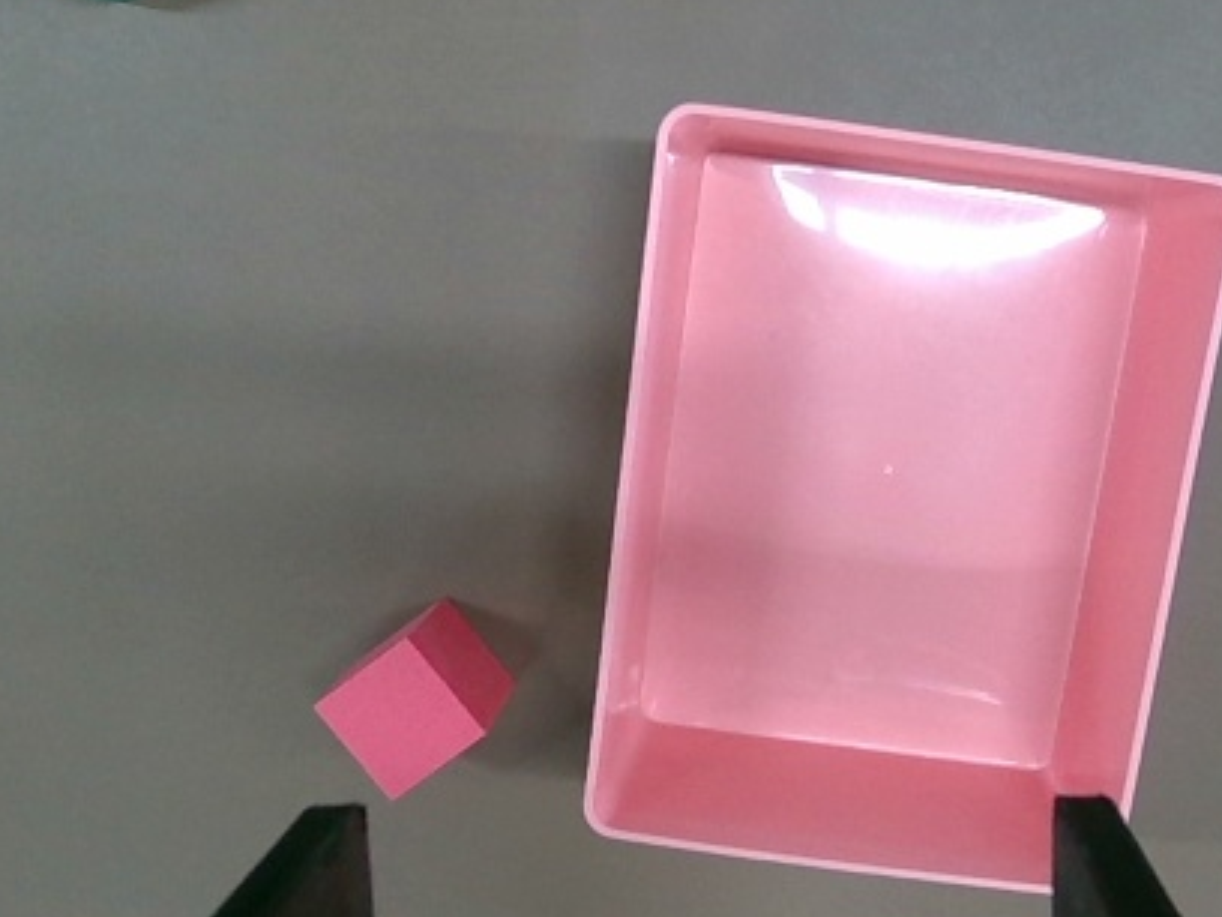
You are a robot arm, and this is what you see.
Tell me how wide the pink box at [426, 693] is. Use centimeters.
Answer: 8.1 centimeters
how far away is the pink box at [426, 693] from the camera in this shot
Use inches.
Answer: 21.5 inches
